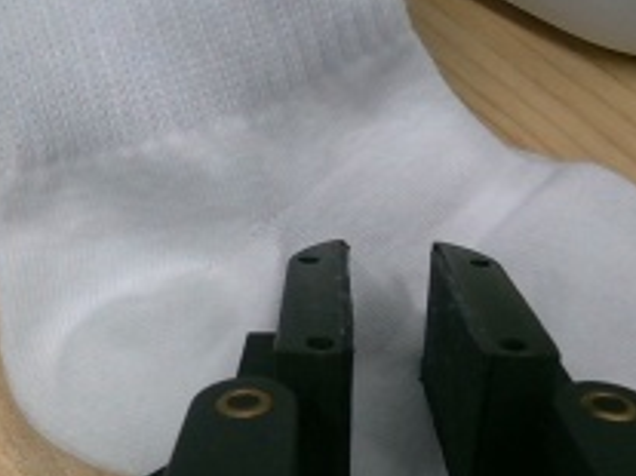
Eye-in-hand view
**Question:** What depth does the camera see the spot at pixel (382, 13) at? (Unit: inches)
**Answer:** 5.6 inches.

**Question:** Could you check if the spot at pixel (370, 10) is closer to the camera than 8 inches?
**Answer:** yes

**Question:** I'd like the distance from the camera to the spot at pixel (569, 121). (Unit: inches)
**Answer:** 5.5 inches, roughly.

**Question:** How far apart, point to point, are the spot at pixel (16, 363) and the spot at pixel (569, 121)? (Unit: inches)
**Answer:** About 4.6 inches.

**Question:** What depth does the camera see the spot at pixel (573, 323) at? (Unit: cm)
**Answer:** The spot at pixel (573, 323) sits about 9.7 centimeters away.

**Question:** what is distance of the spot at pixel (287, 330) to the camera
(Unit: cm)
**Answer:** I'd say 7.8 centimeters.

